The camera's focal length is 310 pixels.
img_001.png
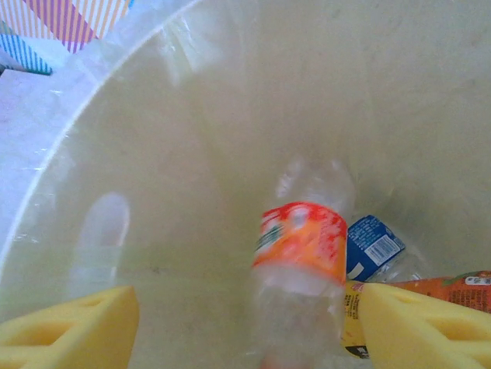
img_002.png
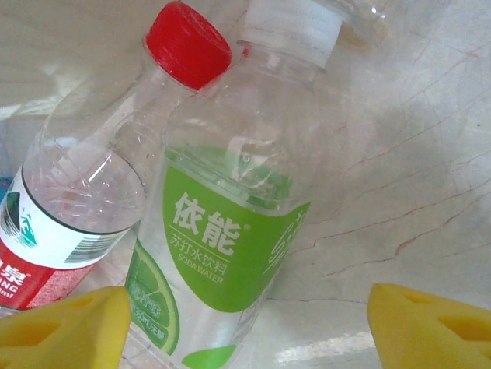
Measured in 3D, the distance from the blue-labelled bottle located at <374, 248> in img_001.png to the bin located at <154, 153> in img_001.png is 236 mm.
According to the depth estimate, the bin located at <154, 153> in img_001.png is 150 mm from the camera.
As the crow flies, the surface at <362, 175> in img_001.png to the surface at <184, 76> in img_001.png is 200 mm.
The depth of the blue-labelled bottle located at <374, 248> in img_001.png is 295 mm.
